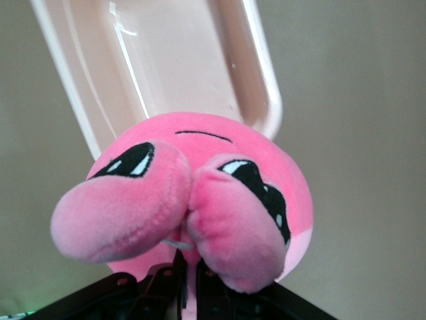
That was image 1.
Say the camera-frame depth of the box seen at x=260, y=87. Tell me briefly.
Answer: Roughly 30.4 centimeters from the viewpoint.
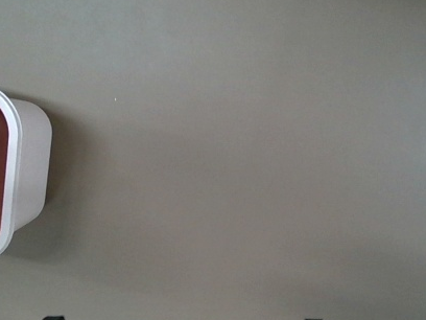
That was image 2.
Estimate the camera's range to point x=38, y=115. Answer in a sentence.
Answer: It's roughly 59.0 centimeters from the lens.
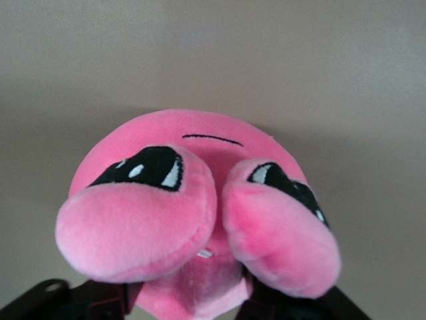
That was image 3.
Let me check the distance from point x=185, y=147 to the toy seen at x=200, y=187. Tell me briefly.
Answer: About 5.1 centimeters apart.
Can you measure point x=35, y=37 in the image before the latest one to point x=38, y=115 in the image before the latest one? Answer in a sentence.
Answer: They're about 13.4 centimeters apart.
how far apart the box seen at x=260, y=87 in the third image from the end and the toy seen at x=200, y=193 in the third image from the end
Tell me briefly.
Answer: Looks like 23.1 centimeters.
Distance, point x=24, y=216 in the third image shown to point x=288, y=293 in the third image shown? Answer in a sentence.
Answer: That's roughly 29.6 centimeters.
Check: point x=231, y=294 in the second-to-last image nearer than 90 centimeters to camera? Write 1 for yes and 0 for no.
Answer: 1
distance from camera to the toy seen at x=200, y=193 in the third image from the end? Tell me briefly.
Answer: About 10.4 centimeters from the camera.
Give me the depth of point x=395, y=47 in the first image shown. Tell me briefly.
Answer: Close to 39.6 centimeters.
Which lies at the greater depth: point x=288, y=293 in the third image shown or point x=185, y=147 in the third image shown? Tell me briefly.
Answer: point x=185, y=147 in the third image shown
